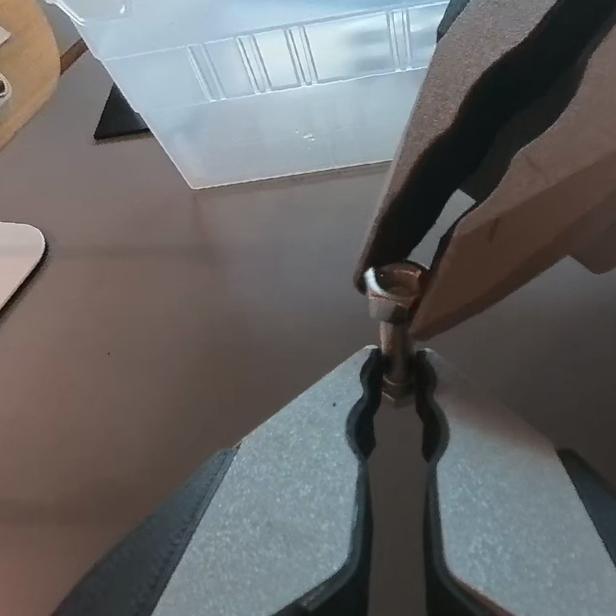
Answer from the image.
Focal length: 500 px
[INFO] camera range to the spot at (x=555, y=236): 4.0 inches
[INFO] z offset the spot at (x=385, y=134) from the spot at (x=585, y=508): 8.8 inches
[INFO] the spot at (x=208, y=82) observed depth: 11.0 inches
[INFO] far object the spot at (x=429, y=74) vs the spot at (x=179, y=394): the spot at (x=179, y=394)
